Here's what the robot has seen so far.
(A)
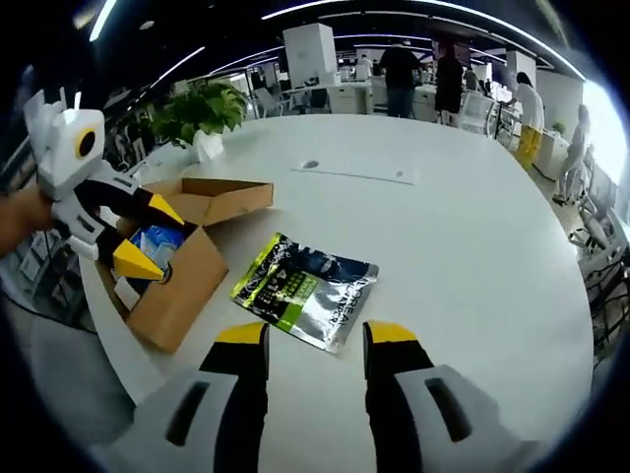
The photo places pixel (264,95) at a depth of 2.728 m.
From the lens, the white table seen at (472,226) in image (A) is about 0.283 m away.
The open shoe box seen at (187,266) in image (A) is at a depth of 0.210 m.
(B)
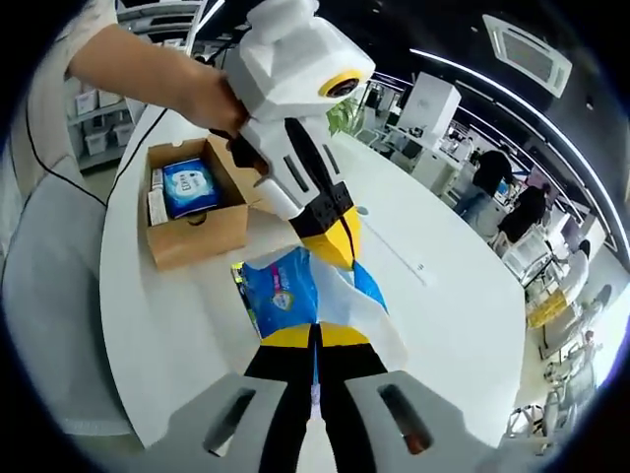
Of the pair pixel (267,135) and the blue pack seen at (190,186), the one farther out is the blue pack seen at (190,186).
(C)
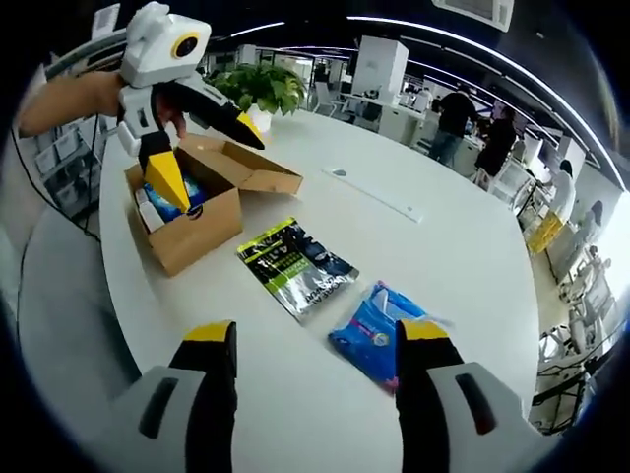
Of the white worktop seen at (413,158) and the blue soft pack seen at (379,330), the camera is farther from the white worktop.
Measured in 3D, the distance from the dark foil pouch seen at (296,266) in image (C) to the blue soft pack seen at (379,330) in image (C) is 0.157 m.
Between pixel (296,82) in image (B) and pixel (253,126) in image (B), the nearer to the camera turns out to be pixel (296,82) in image (B).
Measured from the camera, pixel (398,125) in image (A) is 0.704 m away.
